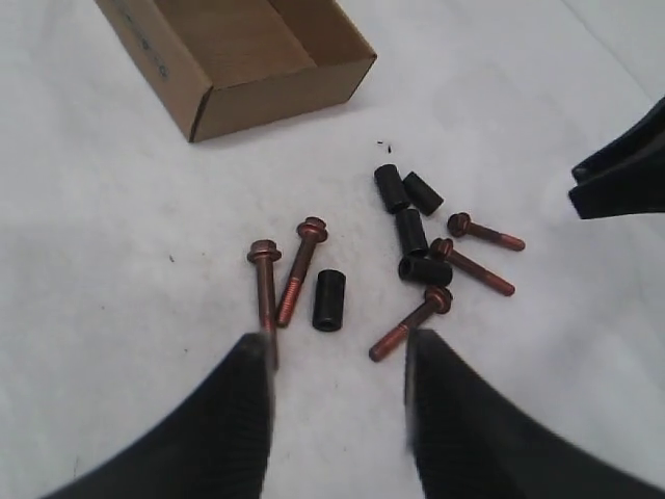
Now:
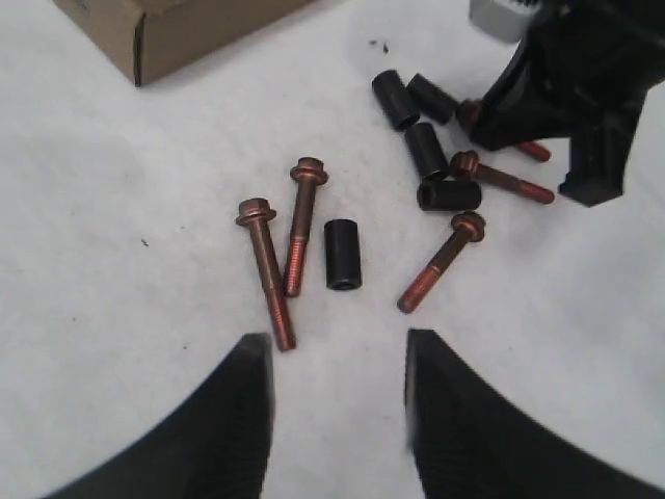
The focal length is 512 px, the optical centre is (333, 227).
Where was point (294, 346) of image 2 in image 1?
[277, 369]
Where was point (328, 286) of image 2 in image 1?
[313, 325]
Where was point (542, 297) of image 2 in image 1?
[495, 374]
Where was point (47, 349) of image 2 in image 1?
[78, 327]
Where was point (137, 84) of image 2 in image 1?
[190, 140]
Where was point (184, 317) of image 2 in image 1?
[191, 325]
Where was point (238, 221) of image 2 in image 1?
[248, 257]
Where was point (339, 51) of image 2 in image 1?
[351, 144]
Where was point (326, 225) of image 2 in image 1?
[320, 273]
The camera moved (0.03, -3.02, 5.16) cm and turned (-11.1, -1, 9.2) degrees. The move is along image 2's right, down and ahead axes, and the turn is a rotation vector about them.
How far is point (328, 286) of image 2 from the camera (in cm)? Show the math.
Same point in image 1: (313, 325)
Lens distortion: small
Corrected for the turn = (313, 325) rotated by (11.1, 1, -9.2) degrees = (330, 226)
Parallax in y = 226 - 286 = -60 px
Pixels from centre = 226 - 227 = -1 px
Depth = (focal length * move down - pixels from centre * move ahead) / parallax = (512 * (-3.02) - (-1) * 5.16) / (-60) = (-1546.24 - (-5.16)) / (-60) = -1541.08 / (-60) = 25.7 cm
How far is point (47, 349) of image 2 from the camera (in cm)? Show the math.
Same point in image 1: (78, 327)
Lens distortion: small
Corrected for the turn = (78, 327) rotated by (11.1, 1, -9.2) degrees = (106, 264)
Parallax in y = 264 - 349 = -85 px
Pixels from centre = 264 - 227 = 37 px
Depth = (focal length * move down - pixels from centre * move ahead) / parallax = (512 * (-3.02) - 37 * 5.16) / (-85) = (-1546.24 - 190.92) / (-85) = -1737.16 / (-85) = 20.4 cm
